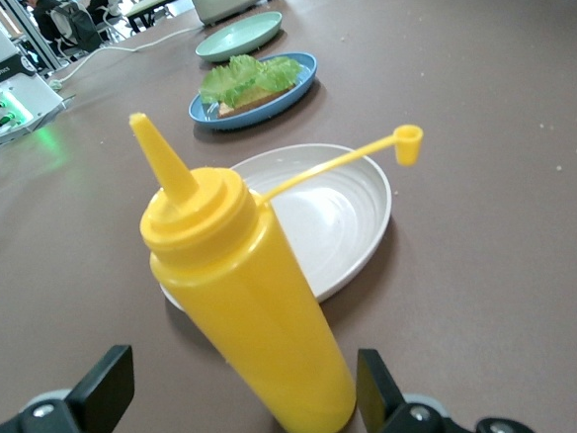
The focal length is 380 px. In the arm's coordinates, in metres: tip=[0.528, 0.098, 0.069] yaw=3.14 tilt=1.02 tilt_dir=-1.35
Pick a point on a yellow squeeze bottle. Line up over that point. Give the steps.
Yellow squeeze bottle: at (222, 255)
Going straight down, the gripper lands at: (248, 356)
Offset right in the picture ≈ 0.020 m, ignoring height (the point only appears left of the landing spot because of the viewpoint)
Offset up in the picture ≈ -0.006 m, ignoring height (the point only appears above the landing spot because of the viewpoint)
Picture right, in the arm's axes = (cos(yaw), sin(yaw)) = (cos(3.14), sin(3.14)) = (-1.000, 0.002)
Picture up, in the arm's axes = (-sin(yaw), cos(yaw)) = (-0.002, -1.000)
Move = offset right × picture right + offset up × picture up = 0.020 × (-1.000, 0.002) + (-0.006) × (-0.002, -1.000) = (-0.020, 0.006) m
New position = tip + move = (0.528, 0.098) + (-0.020, 0.006) = (0.508, 0.104) m
Length of the move = √((-0.020)² + 0.006²) = 0.021 m
Lined up before the move (within 0.02 m)? 0.021 ≥ 0.02, so no
